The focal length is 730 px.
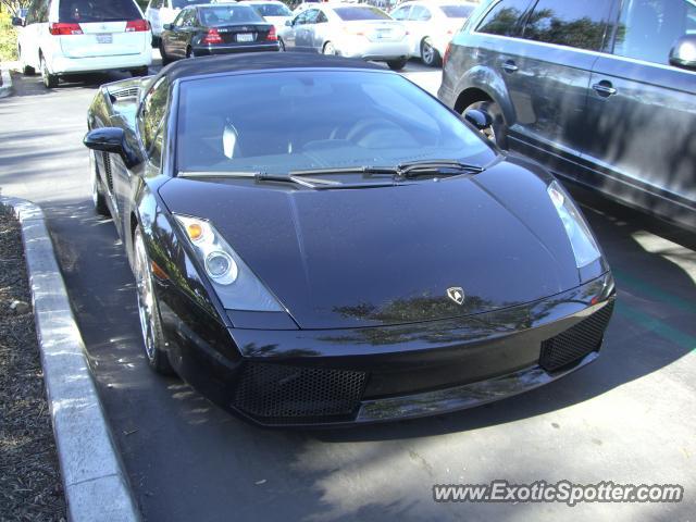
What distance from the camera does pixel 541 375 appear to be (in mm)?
3027

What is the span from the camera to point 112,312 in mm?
4320

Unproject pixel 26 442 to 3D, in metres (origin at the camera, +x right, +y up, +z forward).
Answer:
(-1.29, -0.73, 2.94)

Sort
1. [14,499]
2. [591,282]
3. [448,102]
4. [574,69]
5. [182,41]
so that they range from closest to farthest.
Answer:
[14,499] → [591,282] → [574,69] → [448,102] → [182,41]

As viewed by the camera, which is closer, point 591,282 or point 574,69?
point 591,282

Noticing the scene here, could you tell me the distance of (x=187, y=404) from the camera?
3354 mm

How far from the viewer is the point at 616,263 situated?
16.3ft

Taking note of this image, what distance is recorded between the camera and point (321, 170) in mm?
3633

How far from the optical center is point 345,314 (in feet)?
9.09

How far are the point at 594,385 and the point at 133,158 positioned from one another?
272 centimetres

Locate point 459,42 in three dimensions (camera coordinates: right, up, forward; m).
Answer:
(1.03, 2.01, 6.76)

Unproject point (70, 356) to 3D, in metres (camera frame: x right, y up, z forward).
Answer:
(-1.30, -0.44, 3.42)

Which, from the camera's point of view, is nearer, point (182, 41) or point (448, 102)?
point (448, 102)

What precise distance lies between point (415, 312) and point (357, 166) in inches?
44.6

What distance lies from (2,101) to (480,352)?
12.4m

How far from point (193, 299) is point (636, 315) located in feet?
8.55

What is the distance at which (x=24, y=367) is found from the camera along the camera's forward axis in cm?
353

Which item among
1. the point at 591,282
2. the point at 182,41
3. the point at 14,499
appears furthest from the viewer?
the point at 182,41

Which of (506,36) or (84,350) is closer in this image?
(84,350)

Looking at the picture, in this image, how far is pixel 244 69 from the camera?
4.43 m

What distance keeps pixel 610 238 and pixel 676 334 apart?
62.5 inches

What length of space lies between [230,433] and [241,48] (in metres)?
13.4

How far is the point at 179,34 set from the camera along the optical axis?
16.4m
